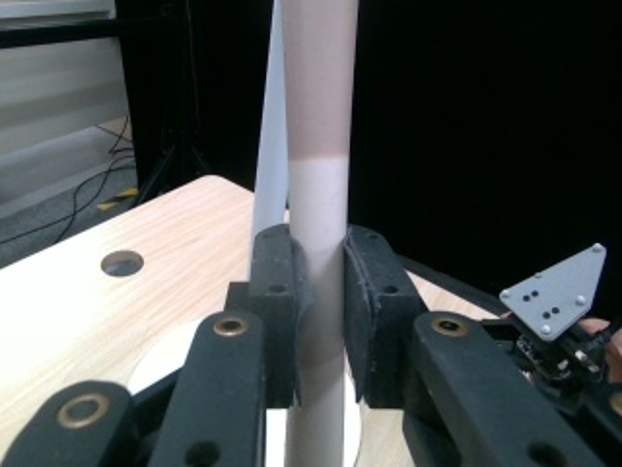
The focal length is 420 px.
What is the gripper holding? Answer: An upright pale tube or pole
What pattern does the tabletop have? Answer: Light wood grain
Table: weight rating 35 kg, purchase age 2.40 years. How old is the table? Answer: The table is 2.40 years old.
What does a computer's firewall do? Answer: Filters network traffic
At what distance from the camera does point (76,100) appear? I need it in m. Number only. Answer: 1.58
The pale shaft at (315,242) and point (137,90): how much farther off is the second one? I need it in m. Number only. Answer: 1.31
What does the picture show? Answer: A black two-fingered gripper is closed around an upright pale tube above a light wooden table, with a dark backdrop behind.
